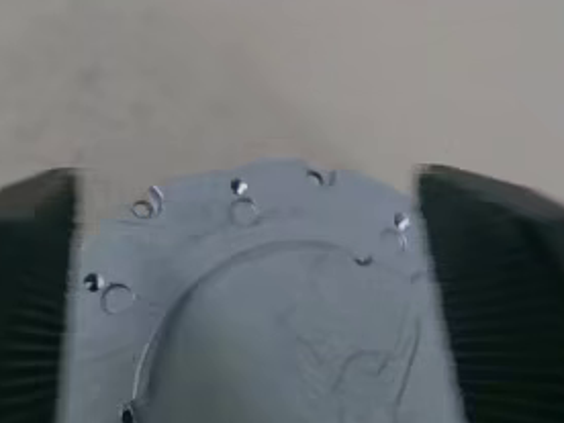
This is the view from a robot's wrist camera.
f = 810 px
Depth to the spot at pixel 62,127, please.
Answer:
It's 6.7 in away.
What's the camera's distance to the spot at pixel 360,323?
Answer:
4.7 in from the camera.
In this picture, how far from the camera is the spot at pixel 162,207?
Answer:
The depth is 4.9 in.
